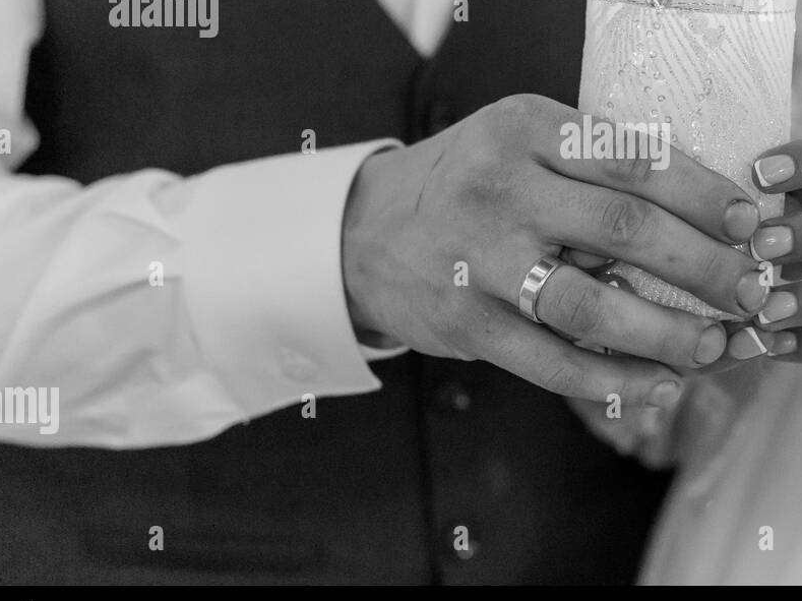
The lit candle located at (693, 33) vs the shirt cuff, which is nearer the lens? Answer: The lit candle
